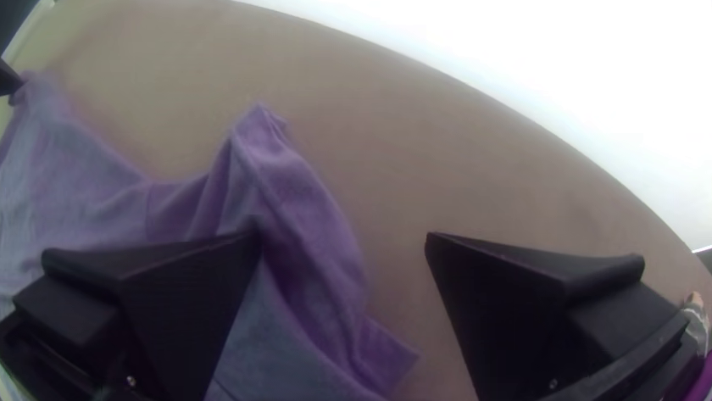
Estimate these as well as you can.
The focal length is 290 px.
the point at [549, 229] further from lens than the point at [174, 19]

No.

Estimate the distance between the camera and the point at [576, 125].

Somewhere near 14.1 cm.

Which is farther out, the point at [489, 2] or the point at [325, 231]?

I'd go with the point at [489, 2].

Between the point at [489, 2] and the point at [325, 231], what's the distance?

20.0 cm

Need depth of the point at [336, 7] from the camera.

The camera is 16.4 cm from the point at [336, 7].

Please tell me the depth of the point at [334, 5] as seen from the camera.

Roughly 16.4 cm from the viewpoint.

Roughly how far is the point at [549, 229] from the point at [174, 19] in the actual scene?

It's about 30.0 cm.

